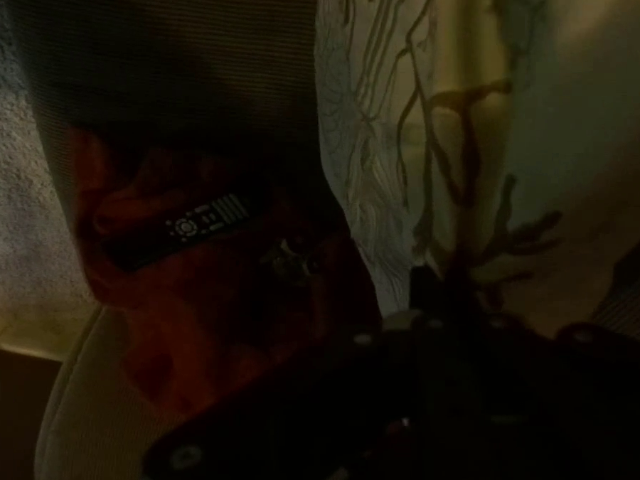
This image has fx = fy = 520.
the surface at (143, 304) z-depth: 70 centimetres
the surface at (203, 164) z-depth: 61 centimetres
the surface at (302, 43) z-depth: 53 centimetres
